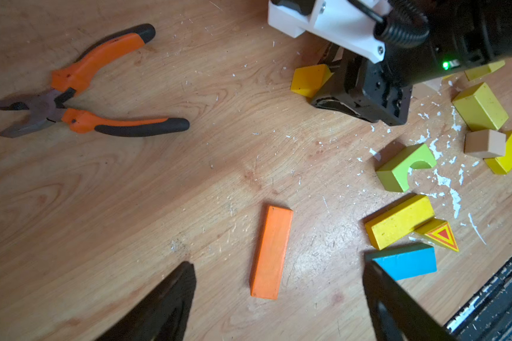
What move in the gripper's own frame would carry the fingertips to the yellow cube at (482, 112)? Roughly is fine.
Reaching the yellow cube at (482, 112) means the fingers travel 28 cm to the right, 2 cm up and 20 cm forward.
